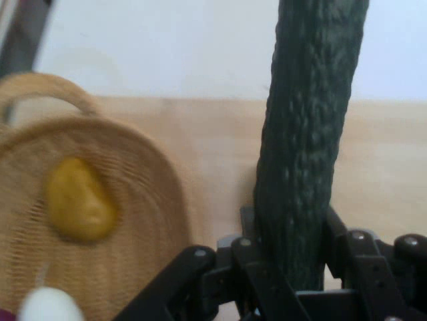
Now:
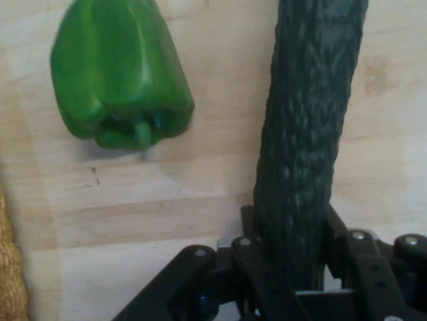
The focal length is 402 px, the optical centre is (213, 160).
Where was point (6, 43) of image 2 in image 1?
[205, 152]
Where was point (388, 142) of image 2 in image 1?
out of view
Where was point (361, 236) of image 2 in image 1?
on the gripper
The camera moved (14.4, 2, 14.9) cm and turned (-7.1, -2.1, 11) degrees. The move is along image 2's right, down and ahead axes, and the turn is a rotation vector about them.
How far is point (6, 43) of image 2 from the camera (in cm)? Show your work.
Same point in image 1: (205, 152)
Lens distortion: small
With the camera's turn undone = (205, 152) rotated by (7.1, 2.1, -11) degrees = (213, 102)
Disparity in x = 213 - 6 = 207 px
Pixels from centre = 213 - 213 = 0 px
Depth = (focal length * move right - pixels from centre * move ahead) / disparity = (402 * 14.4 - 0 * 14.9) / 207 = (5788.8 - 0) / 207 = 5788.8 / 207 = 28.0 cm
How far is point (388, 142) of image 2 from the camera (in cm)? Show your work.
Same point in image 1: out of view, so can't triangulate
Estimated depth ≈ 21.9 cm
